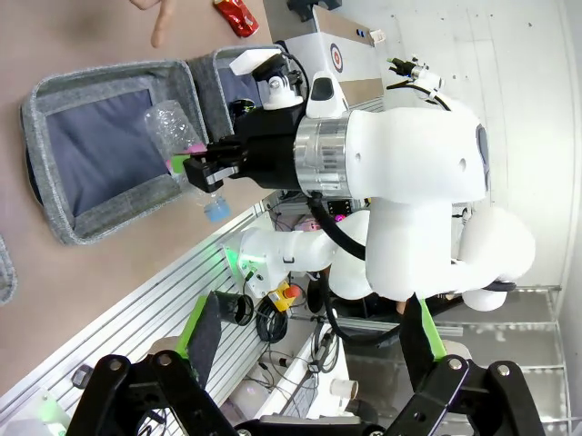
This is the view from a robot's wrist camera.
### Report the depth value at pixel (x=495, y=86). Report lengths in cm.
roughly 251.1 centimetres

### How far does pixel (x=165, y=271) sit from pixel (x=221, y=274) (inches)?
roughly 7.8 inches

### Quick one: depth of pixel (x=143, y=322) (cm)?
roughly 66.7 centimetres

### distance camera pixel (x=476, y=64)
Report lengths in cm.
roughly 250.6 centimetres

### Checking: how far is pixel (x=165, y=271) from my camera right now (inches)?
roughly 28.6 inches

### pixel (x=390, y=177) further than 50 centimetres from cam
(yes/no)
no

